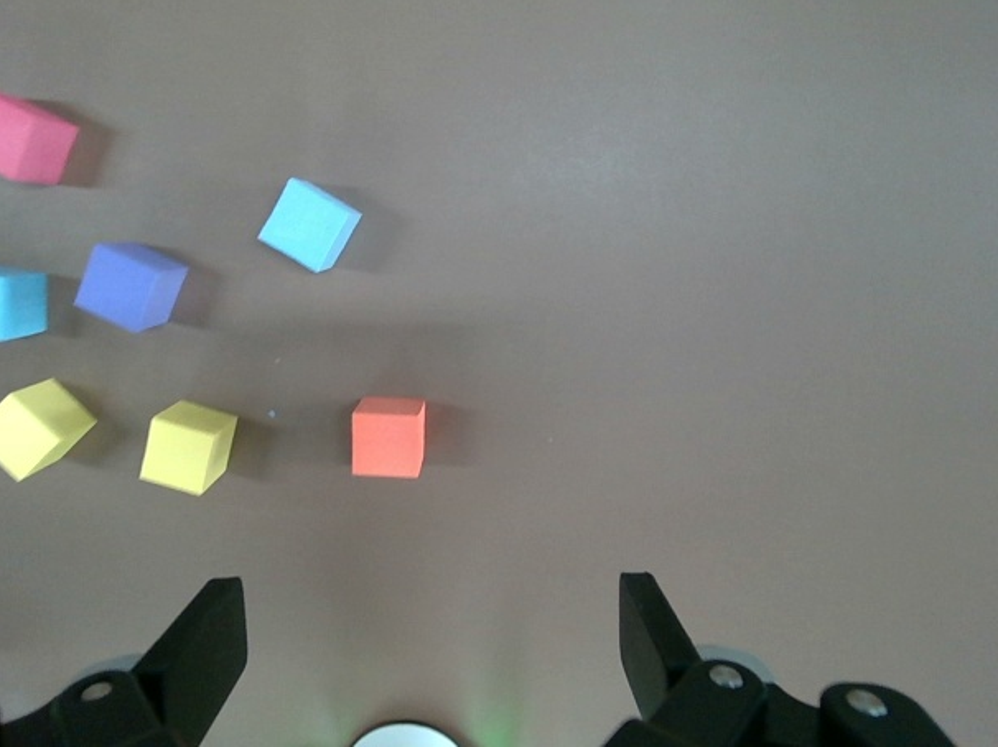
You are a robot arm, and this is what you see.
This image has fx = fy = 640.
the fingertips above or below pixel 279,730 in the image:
above
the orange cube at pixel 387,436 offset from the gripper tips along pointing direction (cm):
42.0
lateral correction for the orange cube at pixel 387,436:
left
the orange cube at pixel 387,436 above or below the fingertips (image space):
above
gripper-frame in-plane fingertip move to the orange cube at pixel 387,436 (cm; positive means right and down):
[-6.5, 6.5]
